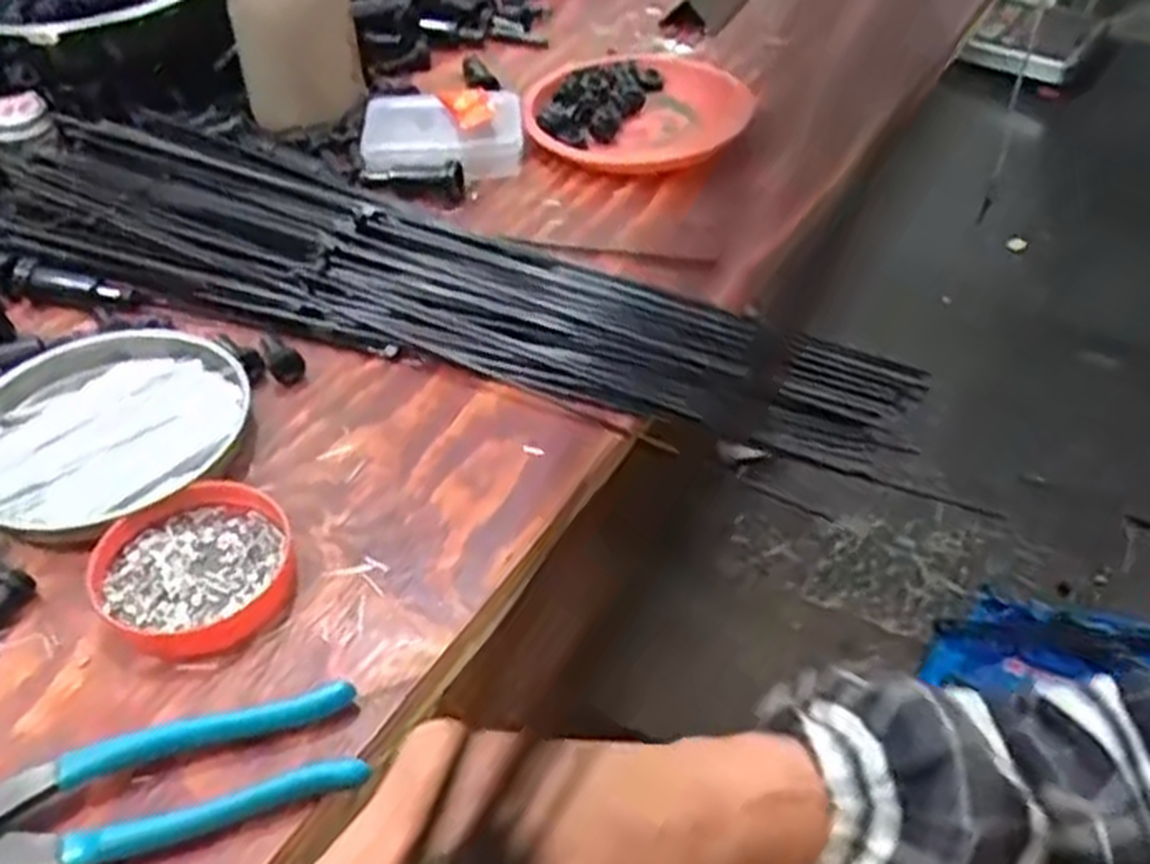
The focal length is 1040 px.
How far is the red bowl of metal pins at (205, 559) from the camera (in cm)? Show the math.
Opposite edges: (86, 572), (297, 573)
Physical size ≈ 8.8 cm
Size in pixels = √((297 − 86)² + (573 − 572)²) = 211 px
Distance from the camera = focal length × physical size / size in pixels = 1040 × 8.8 / 211 = 43.4 cm
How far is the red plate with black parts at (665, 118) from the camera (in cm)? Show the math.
Opposite edges: (523, 123), (757, 103)
Physical size ≈ 16.2 cm
Size in pixels = √((757 − 523)² + (123 − 103)²) = 235 px
Distance from the camera = focal length × physical size / size in pixels = 1040 × 16.2 / 235 = 71.7 cm
